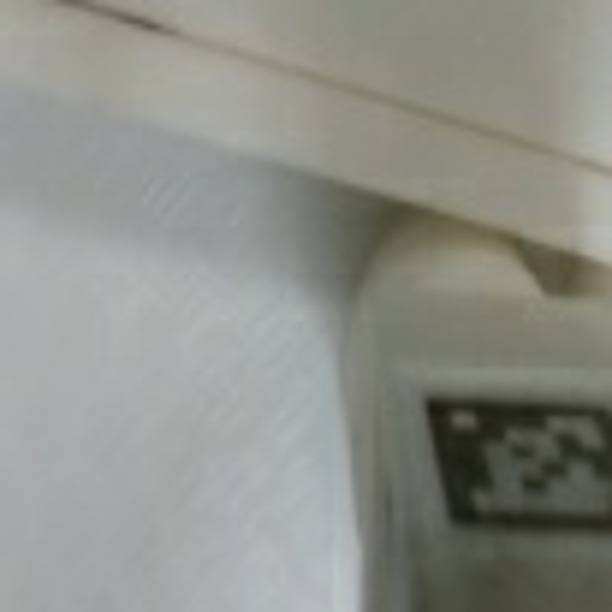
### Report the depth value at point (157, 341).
Estimated at 151 millimetres.

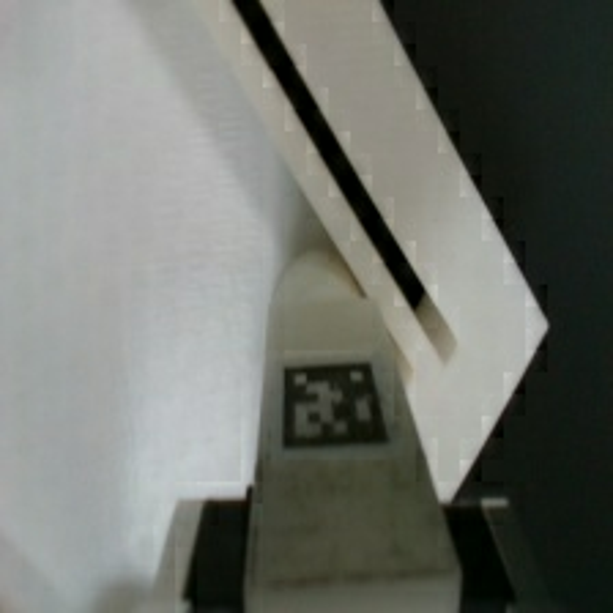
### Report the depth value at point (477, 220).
Estimated at 120 millimetres.

